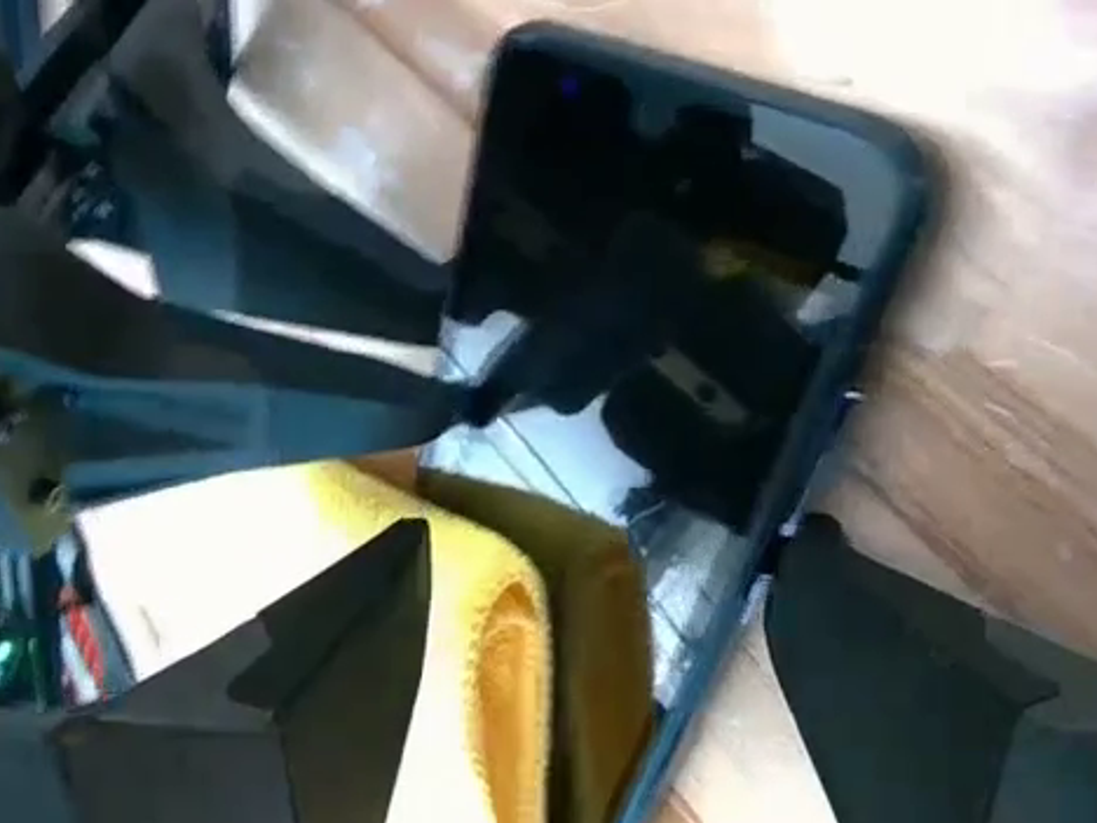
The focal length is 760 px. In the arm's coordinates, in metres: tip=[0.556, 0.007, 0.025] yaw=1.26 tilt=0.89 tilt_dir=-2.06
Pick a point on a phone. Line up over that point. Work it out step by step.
Phone: at (699, 202)
Going straight down, the gripper lands at: (675, 529)
Offset right in the image ≈ 0.001 m
Offset up in the image ≈ 0.049 m
Image right, in the arm's axes = (cos(yaw), sin(yaw)) = (cos(1.26), sin(1.26)) = (0.306, 0.952)
Image up, in the arm's axes = (-sin(yaw), cos(yaw)) = (-0.952, 0.306)
Move = offset right × image right + offset up × image up = 0.001 × (0.306, 0.952) + 0.049 × (-0.952, 0.306) = (-0.046, 0.016) m
New position = tip + move = (0.556, 0.007) + (-0.046, 0.016) = (0.510, 0.023) m
Length of the move = √((-0.046)² + 0.016²) = 0.049 m
Lined up before moving (within 0.02 m)? 0.049 ≥ 0.02, so no
